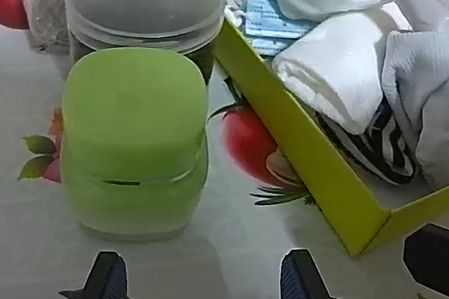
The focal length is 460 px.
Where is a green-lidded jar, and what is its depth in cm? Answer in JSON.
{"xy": [135, 154], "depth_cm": 13.8}
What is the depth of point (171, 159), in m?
0.143
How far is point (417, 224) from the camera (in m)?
0.190
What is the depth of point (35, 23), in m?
0.226
